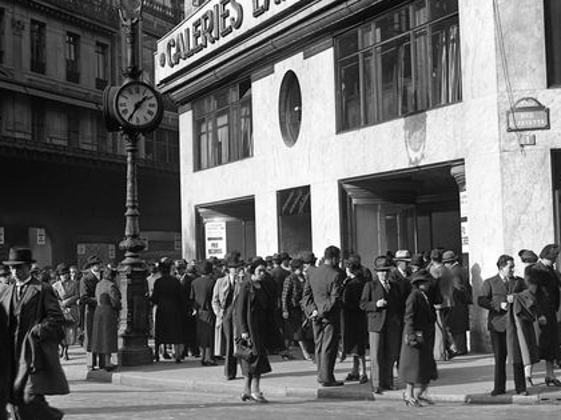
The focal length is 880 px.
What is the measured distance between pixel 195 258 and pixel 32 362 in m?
18.6

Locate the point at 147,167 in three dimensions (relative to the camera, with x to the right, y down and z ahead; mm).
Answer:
(-6145, -1976, 40630)

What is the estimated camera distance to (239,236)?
1006 inches

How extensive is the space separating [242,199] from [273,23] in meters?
5.03

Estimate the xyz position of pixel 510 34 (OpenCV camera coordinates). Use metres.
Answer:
(3.95, -3.03, 15.30)

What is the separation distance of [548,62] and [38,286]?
10.3 metres

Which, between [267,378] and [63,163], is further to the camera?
[63,163]

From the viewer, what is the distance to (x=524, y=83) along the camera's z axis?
15257mm

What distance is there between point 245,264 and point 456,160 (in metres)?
4.29

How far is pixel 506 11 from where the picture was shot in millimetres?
15278

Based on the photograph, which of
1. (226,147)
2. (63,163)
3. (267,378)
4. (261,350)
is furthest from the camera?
(63,163)

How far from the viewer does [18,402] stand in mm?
8003

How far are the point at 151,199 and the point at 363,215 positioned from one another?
2452cm

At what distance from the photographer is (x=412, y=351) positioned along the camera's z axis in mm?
10651

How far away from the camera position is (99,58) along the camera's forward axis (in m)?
45.3

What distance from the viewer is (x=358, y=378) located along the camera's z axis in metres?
13.1

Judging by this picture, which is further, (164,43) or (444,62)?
(164,43)

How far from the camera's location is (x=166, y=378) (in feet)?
44.9

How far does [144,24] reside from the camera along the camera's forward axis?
4711 centimetres

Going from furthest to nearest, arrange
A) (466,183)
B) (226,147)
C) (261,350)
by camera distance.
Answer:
(226,147) > (466,183) > (261,350)

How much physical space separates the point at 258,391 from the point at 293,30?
11.4 meters

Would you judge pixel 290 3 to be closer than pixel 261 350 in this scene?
No

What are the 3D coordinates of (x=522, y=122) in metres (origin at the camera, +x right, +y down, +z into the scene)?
(4.09, -1.49, 15.07)
